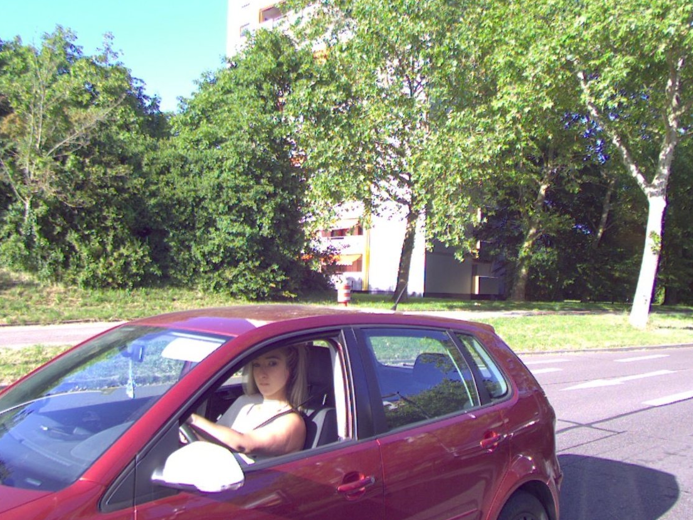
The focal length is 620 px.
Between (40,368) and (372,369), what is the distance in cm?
217

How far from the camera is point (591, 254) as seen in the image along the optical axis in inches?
1671

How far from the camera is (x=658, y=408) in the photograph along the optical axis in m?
8.94

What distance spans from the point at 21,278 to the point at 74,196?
285cm

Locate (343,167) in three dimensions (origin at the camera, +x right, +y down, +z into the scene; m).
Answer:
(-0.15, -3.31, 23.53)

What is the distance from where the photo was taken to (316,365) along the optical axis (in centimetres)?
387

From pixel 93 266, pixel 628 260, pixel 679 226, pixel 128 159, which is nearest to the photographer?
pixel 93 266

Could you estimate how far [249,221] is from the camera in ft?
75.0

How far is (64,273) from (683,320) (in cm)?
2476

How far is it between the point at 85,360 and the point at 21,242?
17356 millimetres

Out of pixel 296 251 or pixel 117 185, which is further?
pixel 296 251

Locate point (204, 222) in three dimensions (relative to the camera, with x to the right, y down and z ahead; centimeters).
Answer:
(-516, -131, 2218)

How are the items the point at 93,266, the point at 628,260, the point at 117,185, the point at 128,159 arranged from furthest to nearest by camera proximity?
1. the point at 628,260
2. the point at 128,159
3. the point at 117,185
4. the point at 93,266

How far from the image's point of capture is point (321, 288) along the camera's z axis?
26.8m

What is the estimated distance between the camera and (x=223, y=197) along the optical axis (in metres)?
22.1

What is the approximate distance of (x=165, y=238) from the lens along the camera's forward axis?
69.6ft

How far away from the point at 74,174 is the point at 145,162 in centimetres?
341

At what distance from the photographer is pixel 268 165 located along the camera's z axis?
2348 cm

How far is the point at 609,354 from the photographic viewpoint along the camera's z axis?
16.4m

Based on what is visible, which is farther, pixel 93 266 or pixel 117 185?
pixel 117 185

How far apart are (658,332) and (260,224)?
14.1 metres

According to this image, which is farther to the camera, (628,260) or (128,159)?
(628,260)

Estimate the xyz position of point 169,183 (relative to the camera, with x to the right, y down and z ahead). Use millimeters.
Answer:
(-6377, -2645, 22040)
